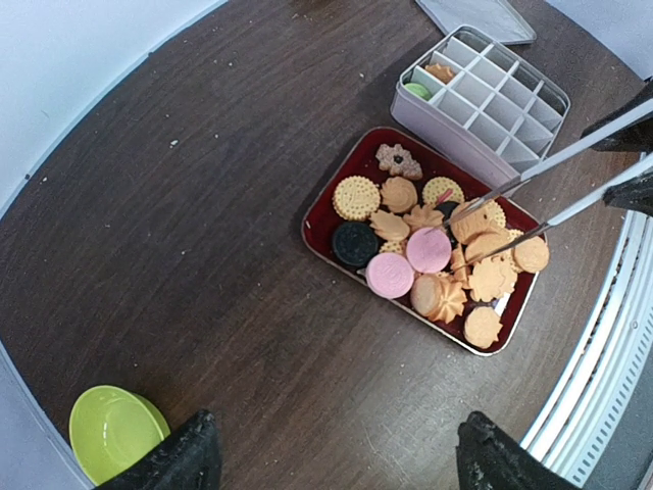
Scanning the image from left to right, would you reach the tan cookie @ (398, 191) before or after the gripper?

After

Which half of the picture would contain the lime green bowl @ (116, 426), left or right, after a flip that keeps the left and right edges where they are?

Left

